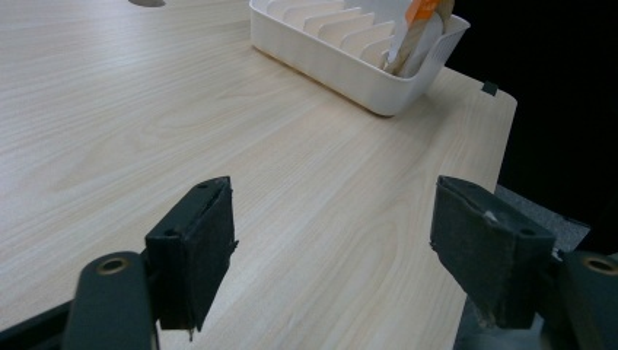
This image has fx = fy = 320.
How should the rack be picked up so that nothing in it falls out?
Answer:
Grip its rim and keep it level
The white slotted rack at [350, 54] is how far from the surface at [484, 236]? A rough figure will do.
Answer:
11 in
How far away from the viewer does the white slotted rack at [350, 54] sit? A rough figure will do.
Answer:
12 in
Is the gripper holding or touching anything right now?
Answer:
No, its jaws are open and there is nothing between them.
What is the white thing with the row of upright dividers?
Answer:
A dish rack
